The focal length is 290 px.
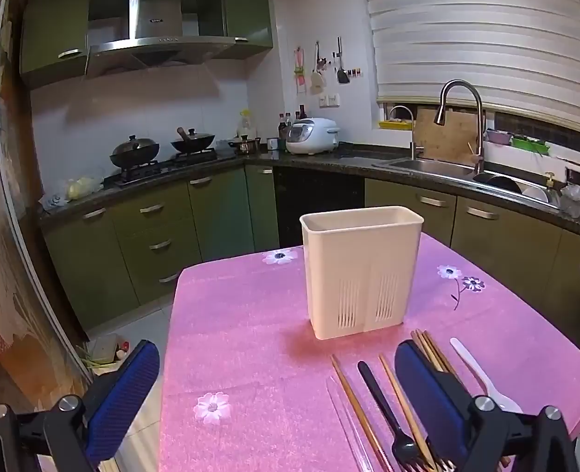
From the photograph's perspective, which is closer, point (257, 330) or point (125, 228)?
point (257, 330)

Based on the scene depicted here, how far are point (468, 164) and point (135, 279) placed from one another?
6.136 feet

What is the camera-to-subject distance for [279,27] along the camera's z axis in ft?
5.754

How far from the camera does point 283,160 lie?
4.879ft

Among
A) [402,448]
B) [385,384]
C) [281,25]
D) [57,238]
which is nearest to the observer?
[402,448]

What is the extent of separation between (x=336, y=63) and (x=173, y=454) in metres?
2.020

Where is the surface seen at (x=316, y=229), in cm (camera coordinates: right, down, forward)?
(3.3, -0.9, 35.5)

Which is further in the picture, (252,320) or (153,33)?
(153,33)

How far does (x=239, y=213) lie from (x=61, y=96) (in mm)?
1539

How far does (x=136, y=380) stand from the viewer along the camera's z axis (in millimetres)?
83

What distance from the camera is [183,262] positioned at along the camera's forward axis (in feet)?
5.388

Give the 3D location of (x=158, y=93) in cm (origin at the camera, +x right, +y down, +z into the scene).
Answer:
(-93.4, -107.1, 174.5)

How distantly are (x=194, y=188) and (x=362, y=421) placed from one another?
1553 mm

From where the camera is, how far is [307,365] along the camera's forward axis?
320 millimetres

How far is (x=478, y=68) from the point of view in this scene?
1057mm

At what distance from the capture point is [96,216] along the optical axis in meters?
1.221

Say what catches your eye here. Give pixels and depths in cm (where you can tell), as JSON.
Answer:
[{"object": "cream slotted utensil holder", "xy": [360, 271], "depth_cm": 32.1}, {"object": "pink flowered tablecloth", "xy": [242, 424], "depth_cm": 24.3}, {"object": "clear spoon", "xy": [351, 429]}, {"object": "white spoon", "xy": [483, 380], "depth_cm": 25.1}]

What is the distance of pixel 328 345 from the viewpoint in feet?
1.142
